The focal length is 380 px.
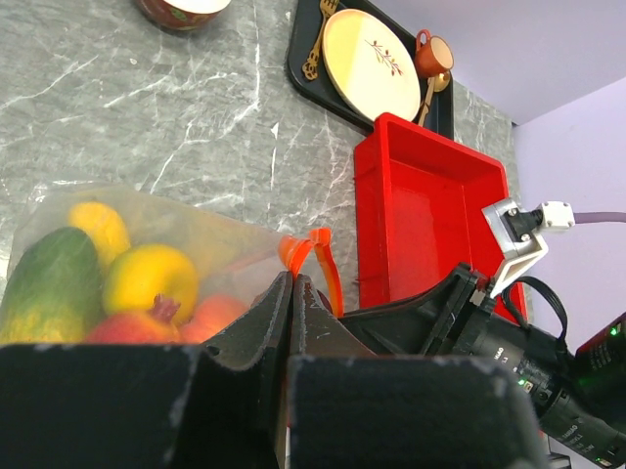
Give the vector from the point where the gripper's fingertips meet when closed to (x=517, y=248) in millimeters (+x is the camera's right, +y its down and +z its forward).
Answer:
(144, -10, 106)

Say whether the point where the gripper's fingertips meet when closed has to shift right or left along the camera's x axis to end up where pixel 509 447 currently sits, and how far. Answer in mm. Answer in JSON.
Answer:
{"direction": "right", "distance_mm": 21}

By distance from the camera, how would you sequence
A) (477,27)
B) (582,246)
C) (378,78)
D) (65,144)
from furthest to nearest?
(582,246) → (477,27) → (378,78) → (65,144)

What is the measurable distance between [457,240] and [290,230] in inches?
12.84

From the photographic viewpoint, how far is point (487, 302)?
243 mm

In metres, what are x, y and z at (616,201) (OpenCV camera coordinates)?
(0.574, -0.066, 0.712)

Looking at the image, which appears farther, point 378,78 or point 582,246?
point 582,246

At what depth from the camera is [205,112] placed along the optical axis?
44.4 cm

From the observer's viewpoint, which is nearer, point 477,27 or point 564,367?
point 564,367

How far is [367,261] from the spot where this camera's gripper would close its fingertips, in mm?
355

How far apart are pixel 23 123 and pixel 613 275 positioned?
0.903 m

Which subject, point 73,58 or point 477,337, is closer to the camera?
point 477,337

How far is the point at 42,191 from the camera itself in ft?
1.103

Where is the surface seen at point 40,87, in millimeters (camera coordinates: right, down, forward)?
(-253, -140, 354)

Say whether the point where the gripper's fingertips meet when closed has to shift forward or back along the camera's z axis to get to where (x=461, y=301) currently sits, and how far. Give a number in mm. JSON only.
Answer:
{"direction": "forward", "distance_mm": 102}

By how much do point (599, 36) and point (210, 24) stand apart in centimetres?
66.5

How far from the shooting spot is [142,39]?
1.381 feet

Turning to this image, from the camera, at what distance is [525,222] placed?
0.832 feet

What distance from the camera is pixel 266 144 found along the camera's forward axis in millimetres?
482

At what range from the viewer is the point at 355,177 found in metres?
0.544

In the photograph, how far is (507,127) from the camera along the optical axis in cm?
86.4

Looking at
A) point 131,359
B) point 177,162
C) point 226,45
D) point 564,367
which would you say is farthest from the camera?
point 226,45

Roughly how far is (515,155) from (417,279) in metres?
0.526

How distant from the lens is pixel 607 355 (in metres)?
0.203

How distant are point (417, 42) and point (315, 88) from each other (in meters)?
0.263

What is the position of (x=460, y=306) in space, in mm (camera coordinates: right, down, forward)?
(98, 46, 251)

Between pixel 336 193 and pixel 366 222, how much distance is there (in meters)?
0.058
